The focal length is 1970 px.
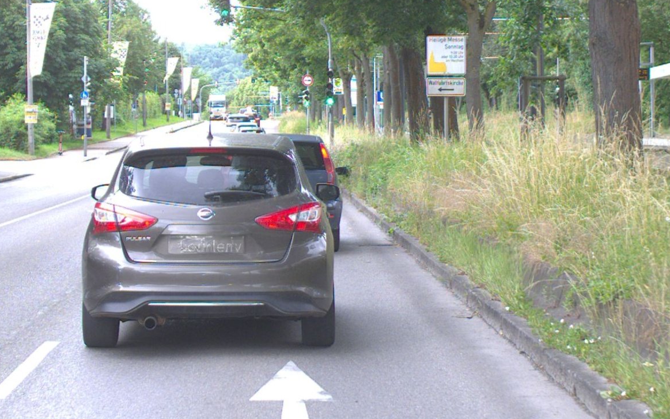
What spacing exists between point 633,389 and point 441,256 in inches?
458

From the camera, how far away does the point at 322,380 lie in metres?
12.3

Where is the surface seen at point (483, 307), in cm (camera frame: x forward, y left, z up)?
(1719, -128, -84)

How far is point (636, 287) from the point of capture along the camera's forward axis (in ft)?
42.0

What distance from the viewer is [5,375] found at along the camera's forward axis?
1254 cm

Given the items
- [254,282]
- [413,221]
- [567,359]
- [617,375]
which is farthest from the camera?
[413,221]

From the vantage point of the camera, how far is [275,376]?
487 inches

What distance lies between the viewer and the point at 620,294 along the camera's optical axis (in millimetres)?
12794

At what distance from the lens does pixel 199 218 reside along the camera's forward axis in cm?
1297

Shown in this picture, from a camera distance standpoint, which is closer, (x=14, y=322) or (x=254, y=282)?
(x=254, y=282)

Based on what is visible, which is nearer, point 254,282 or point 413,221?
point 254,282

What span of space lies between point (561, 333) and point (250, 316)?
212cm

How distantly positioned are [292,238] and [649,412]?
3.82 meters

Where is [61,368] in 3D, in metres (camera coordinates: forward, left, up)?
(12.89, 1.79, -1.03)

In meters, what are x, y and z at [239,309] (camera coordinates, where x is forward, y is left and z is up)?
(12.92, 0.62, -0.65)

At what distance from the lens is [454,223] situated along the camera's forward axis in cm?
2264

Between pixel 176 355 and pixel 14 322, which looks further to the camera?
pixel 14 322

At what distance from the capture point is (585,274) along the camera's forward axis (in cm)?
1485

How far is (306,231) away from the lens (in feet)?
42.8

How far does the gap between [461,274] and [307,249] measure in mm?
6616

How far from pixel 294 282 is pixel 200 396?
65.6 inches

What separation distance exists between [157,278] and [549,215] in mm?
5436

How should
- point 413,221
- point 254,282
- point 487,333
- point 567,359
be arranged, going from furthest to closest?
1. point 413,221
2. point 487,333
3. point 254,282
4. point 567,359
